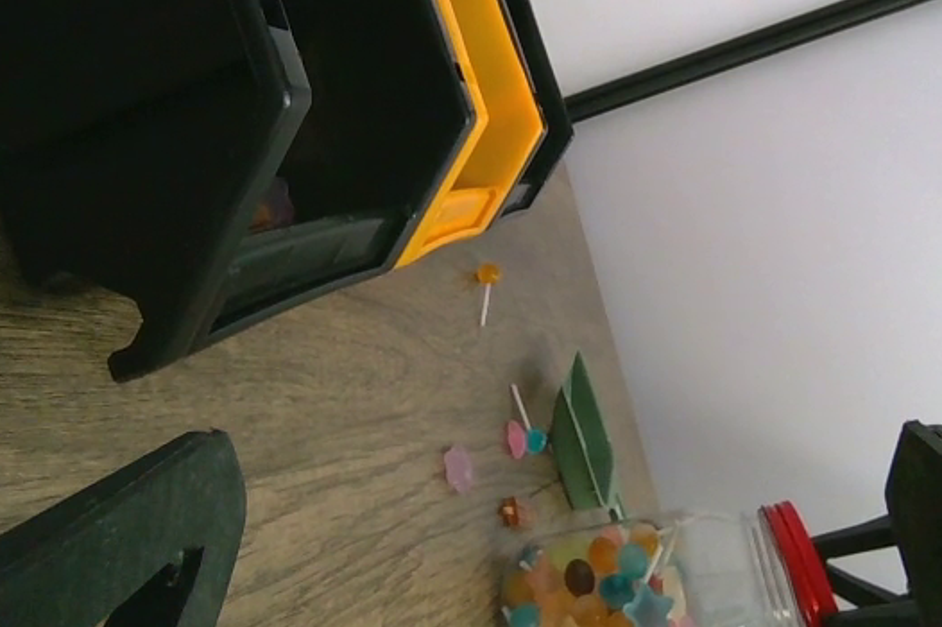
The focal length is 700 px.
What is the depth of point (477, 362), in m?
0.392
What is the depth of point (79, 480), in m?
0.146
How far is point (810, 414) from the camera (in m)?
0.804
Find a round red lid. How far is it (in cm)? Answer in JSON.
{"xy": [801, 561], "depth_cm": 29.2}
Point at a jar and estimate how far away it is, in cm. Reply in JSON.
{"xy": [674, 574], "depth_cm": 30.2}
